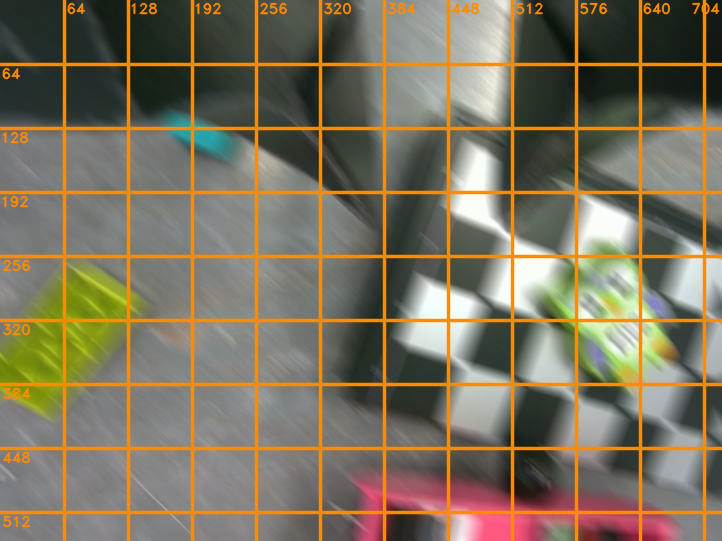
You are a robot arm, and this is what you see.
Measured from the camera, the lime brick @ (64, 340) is 0.228 m away.
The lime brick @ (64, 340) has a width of 0.034 m.
